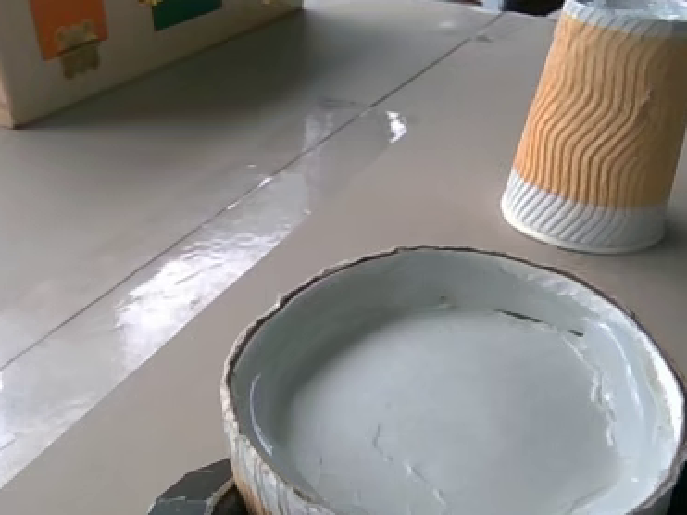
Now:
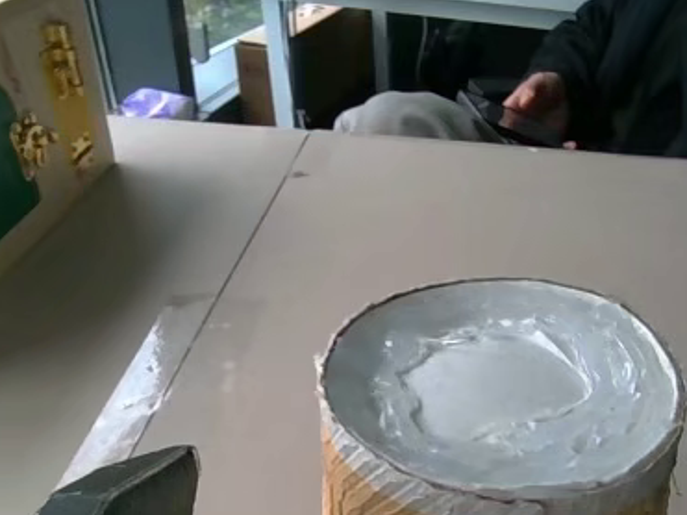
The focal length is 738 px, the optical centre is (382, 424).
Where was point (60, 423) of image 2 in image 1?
[183, 168]
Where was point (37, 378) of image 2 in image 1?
[174, 135]
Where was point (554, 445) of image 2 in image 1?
moved
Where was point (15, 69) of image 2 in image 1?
out of view
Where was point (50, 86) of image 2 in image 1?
out of view
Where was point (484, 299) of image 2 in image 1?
moved
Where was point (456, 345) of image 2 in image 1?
moved
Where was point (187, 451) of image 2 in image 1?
on the gripper
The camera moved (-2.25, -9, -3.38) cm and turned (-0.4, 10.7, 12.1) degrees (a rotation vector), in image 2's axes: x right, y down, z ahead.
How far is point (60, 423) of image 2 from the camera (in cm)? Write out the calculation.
Match in image 1: (183, 168)
Lens distortion: small
With the camera's turn undone = (183, 168) rotated by (0.4, -10.7, -12.1) degrees = (-30, 208)
Shift in y = 208 - 423 = -215 px
Pixels from centre = 208 - 424 = -216 px
Depth = (focal length * move down - pixels from centre * move ahead) / shift = (738 * (-9) - (-216) * (-3.38)) / (-215) = (-6642 - 730.08) / (-215) = -7372.08 / (-215) = 34.3 cm
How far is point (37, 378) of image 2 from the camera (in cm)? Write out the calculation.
Match in image 1: (174, 135)
Lens distortion: small
With the camera's turn undone = (174, 135) rotated by (0.4, -10.7, -12.1) degrees = (-49, 174)
Shift in y = 174 - 378 = -204 px
Pixels from centre = 174 - 424 = -250 px
Depth = (focal length * move down - pixels from centre * move ahead) / shift = (738 * (-9) - (-250) * (-3.38)) / (-204) = (-6642 - 845) / (-204) = -7487 / (-204) = 36.7 cm
